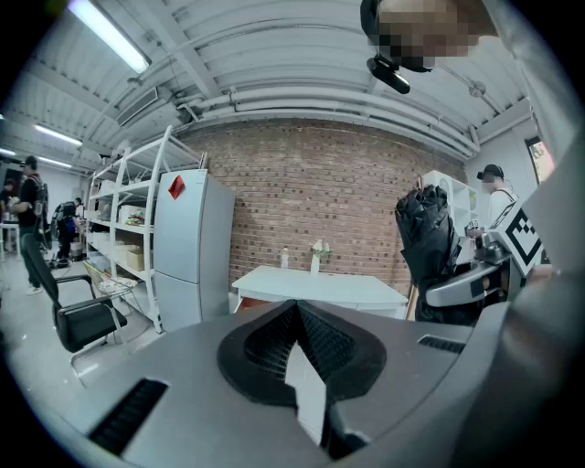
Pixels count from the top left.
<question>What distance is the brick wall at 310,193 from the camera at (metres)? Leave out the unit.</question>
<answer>1.39</answer>
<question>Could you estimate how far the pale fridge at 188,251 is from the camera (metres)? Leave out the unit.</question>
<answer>0.85</answer>
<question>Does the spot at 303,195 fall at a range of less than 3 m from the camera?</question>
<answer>yep</answer>
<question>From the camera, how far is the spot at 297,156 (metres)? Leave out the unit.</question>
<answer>1.40</answer>
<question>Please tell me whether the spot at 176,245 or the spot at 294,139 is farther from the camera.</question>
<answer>spot at 294,139</answer>
